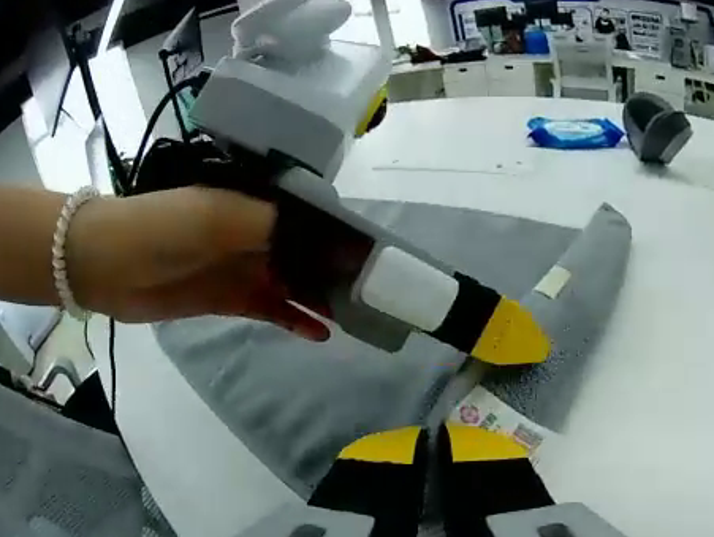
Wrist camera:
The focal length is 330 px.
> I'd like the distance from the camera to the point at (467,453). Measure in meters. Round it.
0.08 meters
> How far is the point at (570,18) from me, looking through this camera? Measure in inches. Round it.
138 inches
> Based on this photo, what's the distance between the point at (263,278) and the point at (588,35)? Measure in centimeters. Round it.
355 centimeters
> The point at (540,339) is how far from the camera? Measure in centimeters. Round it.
14 centimeters
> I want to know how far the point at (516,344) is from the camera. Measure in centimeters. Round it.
13 centimeters
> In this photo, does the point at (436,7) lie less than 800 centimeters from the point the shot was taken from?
yes
